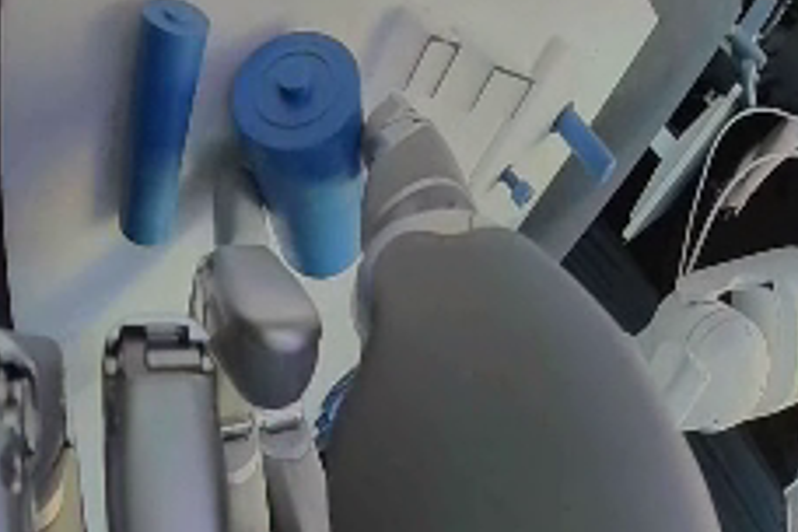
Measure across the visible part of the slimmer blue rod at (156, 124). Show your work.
Physical span ≈ 5.0 cm
Edge pixels: (137, 241), (178, 0)
Apparent span = √((178 − 137)² + (241 − 0)²) = 244 px
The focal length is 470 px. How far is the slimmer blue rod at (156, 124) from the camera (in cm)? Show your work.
Distance from the camera = focal length × physical span / apparent span = 470 × 5.0 / 244 = 9.6 cm
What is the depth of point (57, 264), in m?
0.118
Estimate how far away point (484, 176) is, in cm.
25.4
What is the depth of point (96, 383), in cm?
16.2
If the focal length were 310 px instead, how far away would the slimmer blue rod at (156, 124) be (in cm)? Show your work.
Distance from the camera = focal length × physical span / apparent span = 310 × 5.0 / 244 = 6.4 cm
